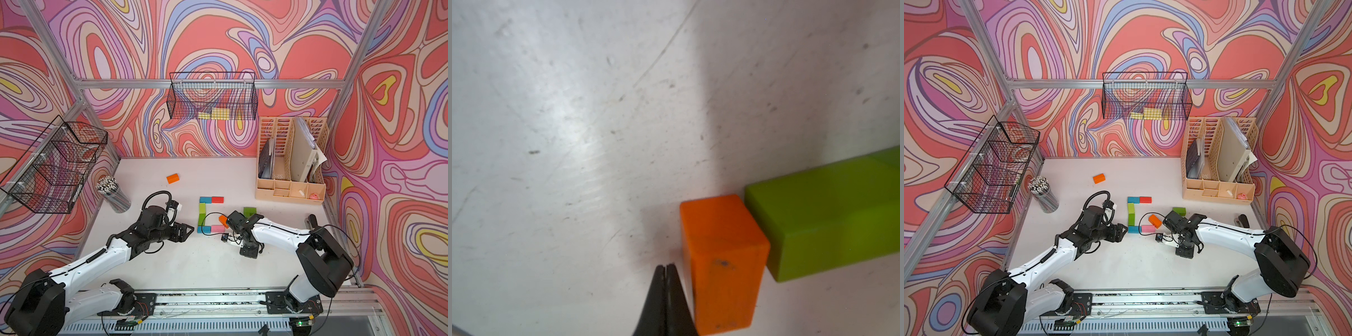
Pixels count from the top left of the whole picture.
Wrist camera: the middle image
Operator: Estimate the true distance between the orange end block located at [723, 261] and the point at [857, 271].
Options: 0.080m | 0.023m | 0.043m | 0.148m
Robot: 0.148m
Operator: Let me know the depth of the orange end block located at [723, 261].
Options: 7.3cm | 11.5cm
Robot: 7.3cm
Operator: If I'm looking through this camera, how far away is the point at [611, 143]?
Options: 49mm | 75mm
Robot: 75mm
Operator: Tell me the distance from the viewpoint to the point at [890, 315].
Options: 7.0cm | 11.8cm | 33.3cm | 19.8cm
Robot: 19.8cm
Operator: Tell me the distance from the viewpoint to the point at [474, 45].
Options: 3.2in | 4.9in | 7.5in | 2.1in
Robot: 2.1in
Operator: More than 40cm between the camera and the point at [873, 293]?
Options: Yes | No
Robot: No
